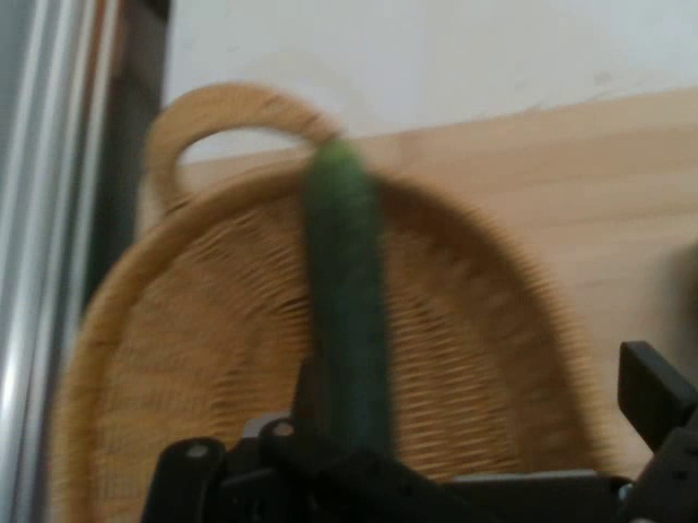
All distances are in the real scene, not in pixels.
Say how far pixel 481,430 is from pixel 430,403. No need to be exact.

Somewhere around 0.03 m.

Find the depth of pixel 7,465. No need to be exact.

Roughly 0.48 m from the viewpoint.

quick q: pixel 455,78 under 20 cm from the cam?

no

